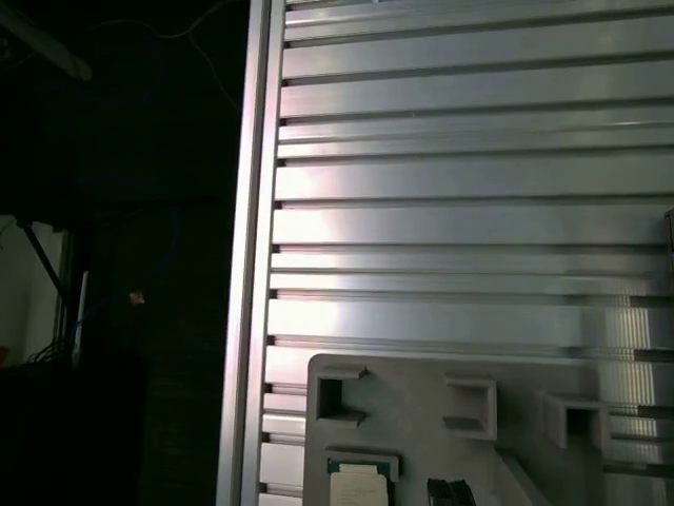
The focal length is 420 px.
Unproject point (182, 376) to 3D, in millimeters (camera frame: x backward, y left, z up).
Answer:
(-1228, 458, -347)

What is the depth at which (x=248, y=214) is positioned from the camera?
0.350 meters

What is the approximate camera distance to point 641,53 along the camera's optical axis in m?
0.330

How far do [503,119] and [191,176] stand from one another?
1.128 meters

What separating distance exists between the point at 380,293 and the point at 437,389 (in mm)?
86

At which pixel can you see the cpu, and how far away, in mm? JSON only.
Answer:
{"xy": [364, 485], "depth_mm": 306}

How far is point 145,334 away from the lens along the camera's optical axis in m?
1.242

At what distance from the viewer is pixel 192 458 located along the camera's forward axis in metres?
1.211

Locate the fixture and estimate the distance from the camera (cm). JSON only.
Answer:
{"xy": [421, 380], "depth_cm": 32.6}

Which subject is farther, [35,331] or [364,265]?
[35,331]

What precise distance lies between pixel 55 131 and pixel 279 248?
1.376 meters

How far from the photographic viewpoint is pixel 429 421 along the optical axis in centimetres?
32.2

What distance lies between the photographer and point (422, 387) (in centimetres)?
32.5

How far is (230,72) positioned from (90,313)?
2.811ft

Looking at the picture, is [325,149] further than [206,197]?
No

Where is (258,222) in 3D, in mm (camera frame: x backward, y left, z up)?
(-348, 66, 30)

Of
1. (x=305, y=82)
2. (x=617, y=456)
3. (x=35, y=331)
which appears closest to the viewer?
(x=617, y=456)

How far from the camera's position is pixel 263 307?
0.341 m

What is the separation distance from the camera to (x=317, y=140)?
0.351 m
